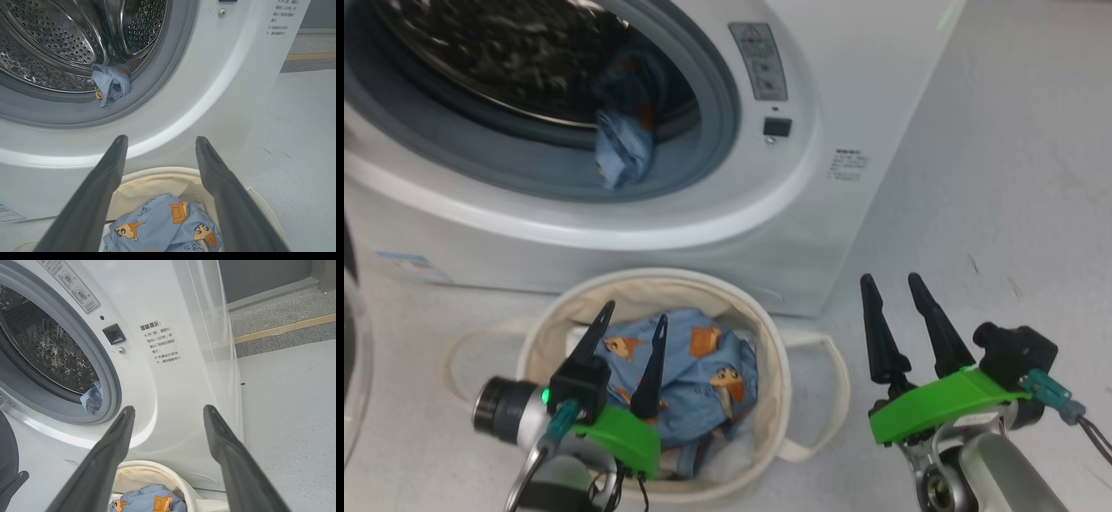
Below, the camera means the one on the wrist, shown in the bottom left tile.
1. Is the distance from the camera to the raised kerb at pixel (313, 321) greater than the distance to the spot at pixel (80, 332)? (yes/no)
yes
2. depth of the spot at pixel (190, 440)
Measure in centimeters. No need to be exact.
31
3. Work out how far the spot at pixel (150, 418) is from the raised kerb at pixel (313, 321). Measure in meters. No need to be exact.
0.88
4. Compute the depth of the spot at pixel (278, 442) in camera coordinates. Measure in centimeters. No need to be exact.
54
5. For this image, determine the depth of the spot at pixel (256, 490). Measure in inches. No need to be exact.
2
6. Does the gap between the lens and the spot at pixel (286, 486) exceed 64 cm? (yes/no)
no
